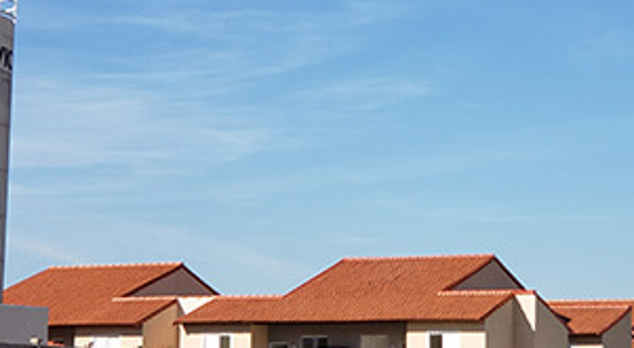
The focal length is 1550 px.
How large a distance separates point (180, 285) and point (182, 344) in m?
6.60

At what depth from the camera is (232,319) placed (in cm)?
6319

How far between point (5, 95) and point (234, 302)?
2199 centimetres

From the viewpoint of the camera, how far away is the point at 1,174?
4477cm

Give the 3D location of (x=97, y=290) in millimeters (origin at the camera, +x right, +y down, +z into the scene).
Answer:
(-9769, 5169, 68930)

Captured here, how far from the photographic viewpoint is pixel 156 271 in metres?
70.0

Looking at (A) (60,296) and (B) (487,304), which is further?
(A) (60,296)

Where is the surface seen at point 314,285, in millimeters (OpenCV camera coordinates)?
(-90, 4781, 66090)

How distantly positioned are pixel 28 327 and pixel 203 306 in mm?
22251

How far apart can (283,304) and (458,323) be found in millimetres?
8778

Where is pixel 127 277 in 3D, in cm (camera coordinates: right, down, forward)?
(-859, 468, 7006)

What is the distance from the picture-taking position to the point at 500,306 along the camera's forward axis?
191 feet

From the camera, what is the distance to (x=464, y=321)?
5795 cm

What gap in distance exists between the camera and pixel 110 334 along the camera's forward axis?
64.3 meters

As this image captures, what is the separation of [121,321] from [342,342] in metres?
9.46

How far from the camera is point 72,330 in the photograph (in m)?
65.9

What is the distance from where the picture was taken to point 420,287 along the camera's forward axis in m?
61.9

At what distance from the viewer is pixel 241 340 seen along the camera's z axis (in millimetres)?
63348

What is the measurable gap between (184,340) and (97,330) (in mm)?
3728
